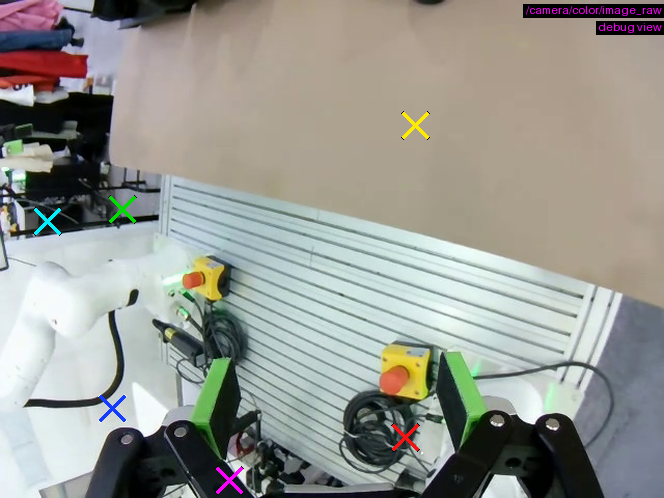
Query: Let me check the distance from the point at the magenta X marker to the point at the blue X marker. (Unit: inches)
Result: Estimated: 54.0 inches.
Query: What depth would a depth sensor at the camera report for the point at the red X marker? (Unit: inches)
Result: Approximately 24.5 inches.
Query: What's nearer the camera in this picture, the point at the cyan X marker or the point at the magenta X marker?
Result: That's the point at the magenta X marker.
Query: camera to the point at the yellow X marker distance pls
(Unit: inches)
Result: 16.8 inches or so.
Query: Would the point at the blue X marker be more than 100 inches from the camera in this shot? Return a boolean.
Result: false
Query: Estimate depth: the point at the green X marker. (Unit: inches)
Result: About 103.5 inches from the camera.
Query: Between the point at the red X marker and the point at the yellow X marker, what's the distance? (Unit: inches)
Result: Straight line: 20.7 inches.
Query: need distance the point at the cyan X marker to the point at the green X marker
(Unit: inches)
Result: Roughly 37.9 inches in a straight line.
